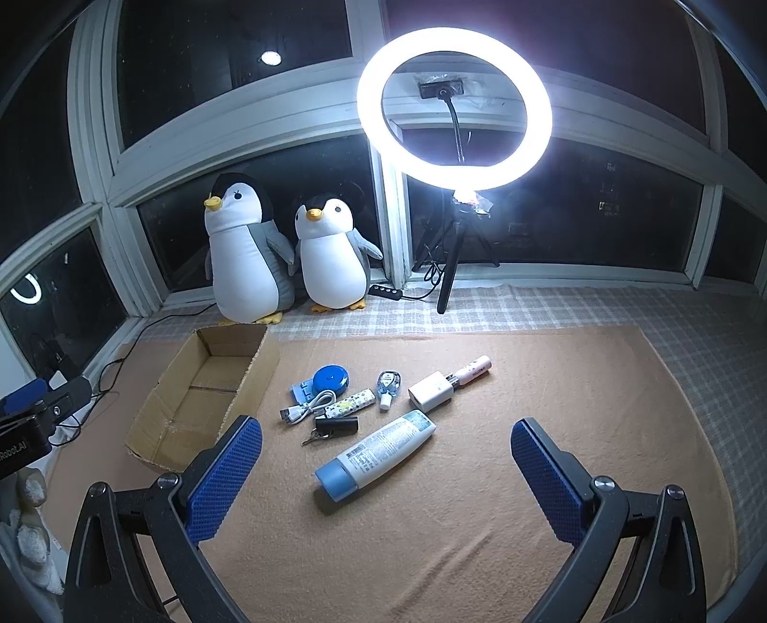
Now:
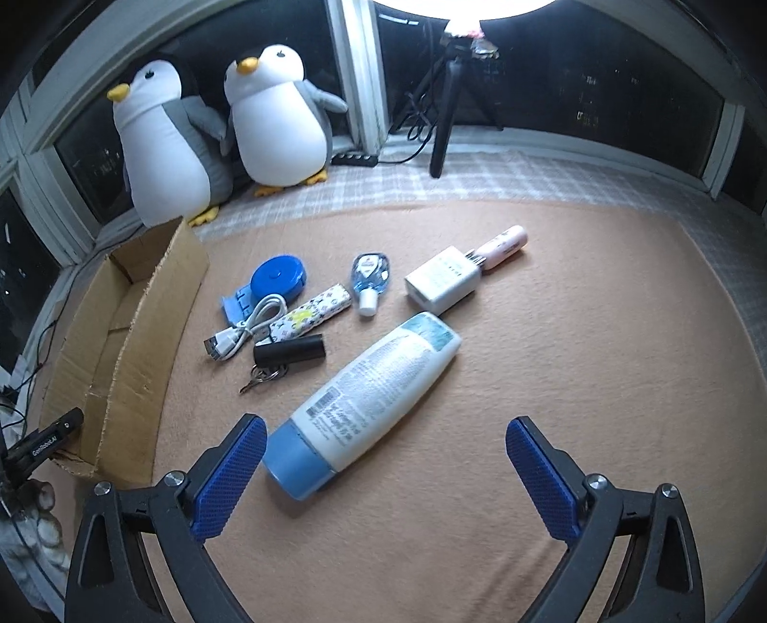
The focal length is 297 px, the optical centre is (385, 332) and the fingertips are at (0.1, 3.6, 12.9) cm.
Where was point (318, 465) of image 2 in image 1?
[349, 482]
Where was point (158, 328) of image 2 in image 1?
[250, 397]
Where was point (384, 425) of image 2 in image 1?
[387, 466]
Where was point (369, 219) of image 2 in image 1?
[392, 345]
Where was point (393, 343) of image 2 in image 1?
[397, 425]
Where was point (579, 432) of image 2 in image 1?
[506, 482]
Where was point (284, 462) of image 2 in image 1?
[331, 478]
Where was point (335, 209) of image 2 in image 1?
[369, 334]
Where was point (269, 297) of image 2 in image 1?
[325, 391]
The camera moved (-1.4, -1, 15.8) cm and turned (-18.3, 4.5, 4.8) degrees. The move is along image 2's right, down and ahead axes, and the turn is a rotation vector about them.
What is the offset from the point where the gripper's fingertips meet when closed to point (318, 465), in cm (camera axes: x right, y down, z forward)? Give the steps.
In image 1: (349, 482)
Lens distortion: too large to triangulate
Depth by eye: about 14.7 cm
Right of the camera: about -3.6 cm
Down from the camera: about 7.2 cm
From the fingertips = (right, down, depth) - fingertips = (-3.6, 7.2, 14.7) - (0.1, 3.6, 12.9) = (-3.7, 3.6, 1.8) cm
Between the fingers? no
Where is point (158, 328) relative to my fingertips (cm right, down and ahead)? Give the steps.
In image 1: (250, 397)
Lens distortion: too large to triangulate
Depth by eye: about 19.7 cm
Right of the camera: about -19.1 cm
Down from the camera: about -0.4 cm
From the fingertips = (right, down, depth) - fingertips = (-19.1, -0.4, 19.7) - (0.1, 3.6, 12.9) = (-19.2, -4.0, 6.8) cm
Between the fingers? no
